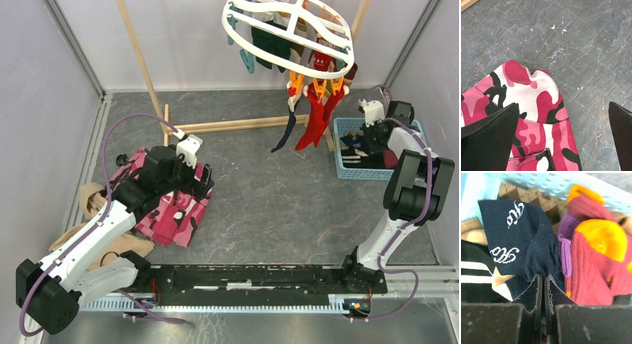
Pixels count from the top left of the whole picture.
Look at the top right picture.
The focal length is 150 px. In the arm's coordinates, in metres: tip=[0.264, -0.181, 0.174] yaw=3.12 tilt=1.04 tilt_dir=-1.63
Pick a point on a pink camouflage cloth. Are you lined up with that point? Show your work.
Pink camouflage cloth: pixel (529, 89)
Going straight down, the gripper lands at: (560, 107)
Offset right in the picture ≈ -0.055 m
Offset up in the picture ≈ 0.033 m
Picture right, in the arm's axes = (cos(yaw), sin(yaw)) = (cos(3.12), sin(3.12)) = (-1.000, 0.022)
Picture up, in the arm's axes = (-sin(yaw), cos(yaw)) = (-0.022, -1.000)
Move = offset right × picture right + offset up × picture up = -0.055 × (-1.000, 0.022) + 0.033 × (-0.022, -1.000) = (0.054, -0.034) m
New position = tip + move = (0.264, -0.181) + (0.054, -0.034) = (0.318, -0.215) m
Length of the move = √(0.054² + (-0.034)²) = 0.064 m
Lined up (within 0.02 m)? 0.064 ≥ 0.02, so no
